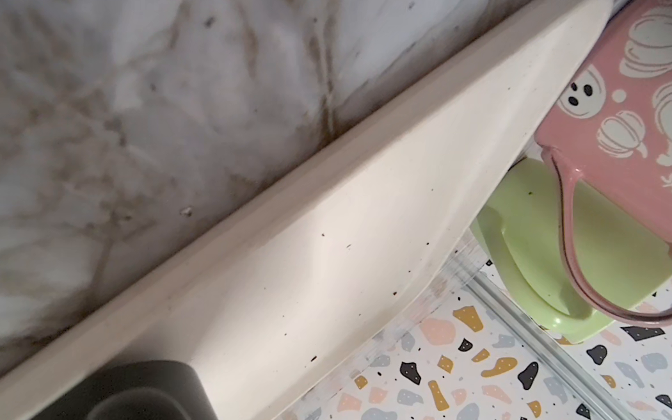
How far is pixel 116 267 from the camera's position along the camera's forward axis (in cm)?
9.2

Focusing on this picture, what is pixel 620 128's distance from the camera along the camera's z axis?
0.237 metres

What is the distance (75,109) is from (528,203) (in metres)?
0.303

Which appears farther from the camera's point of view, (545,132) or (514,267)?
(514,267)

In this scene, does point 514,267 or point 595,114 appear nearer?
point 595,114

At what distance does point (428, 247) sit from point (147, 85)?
0.882ft

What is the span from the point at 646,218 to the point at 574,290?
0.057 meters

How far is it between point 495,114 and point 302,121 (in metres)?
0.124

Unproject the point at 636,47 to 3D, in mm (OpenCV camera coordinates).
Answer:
(126, -65, 232)

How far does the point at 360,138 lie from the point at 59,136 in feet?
0.241

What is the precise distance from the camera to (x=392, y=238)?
0.779ft

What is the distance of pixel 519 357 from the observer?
0.860 meters

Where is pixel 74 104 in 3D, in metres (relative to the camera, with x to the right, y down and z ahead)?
(-0.040, -0.015, 0.061)

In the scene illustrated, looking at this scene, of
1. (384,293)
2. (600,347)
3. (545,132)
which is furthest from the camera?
(600,347)

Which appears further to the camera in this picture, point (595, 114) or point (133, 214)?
point (595, 114)

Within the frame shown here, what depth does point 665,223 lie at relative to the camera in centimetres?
24.2

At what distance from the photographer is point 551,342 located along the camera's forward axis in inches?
33.24

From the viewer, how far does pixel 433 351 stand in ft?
2.790

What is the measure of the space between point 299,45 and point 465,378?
0.844 m

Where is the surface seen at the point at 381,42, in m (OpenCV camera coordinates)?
(0.009, -0.037, 0.112)

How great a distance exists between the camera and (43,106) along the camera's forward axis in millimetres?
57

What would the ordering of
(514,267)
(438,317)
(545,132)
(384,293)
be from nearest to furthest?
1. (545,132)
2. (514,267)
3. (384,293)
4. (438,317)

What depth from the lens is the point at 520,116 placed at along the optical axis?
8.41 inches
